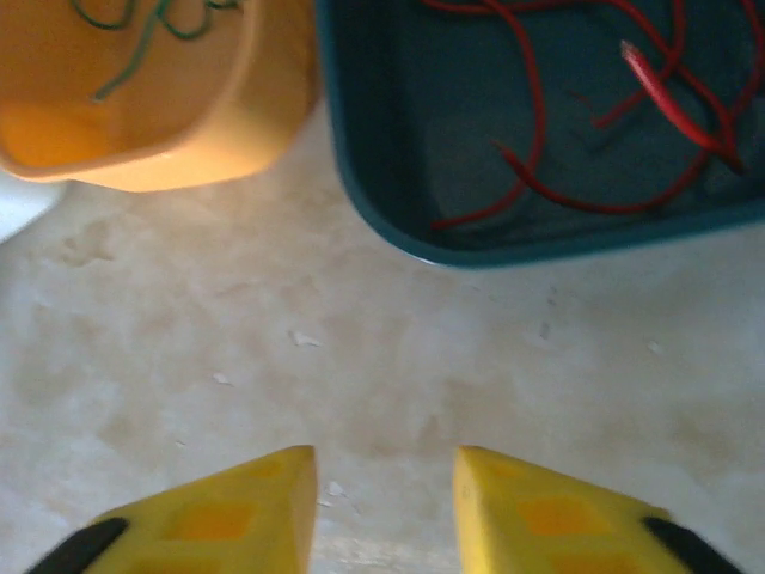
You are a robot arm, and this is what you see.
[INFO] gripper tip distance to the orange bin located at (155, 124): 259 millimeters
